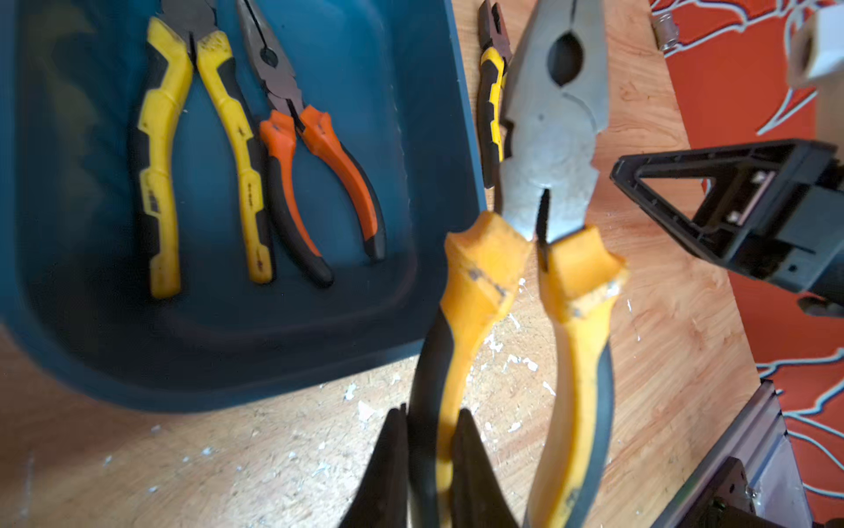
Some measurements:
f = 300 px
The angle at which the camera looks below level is 60°.
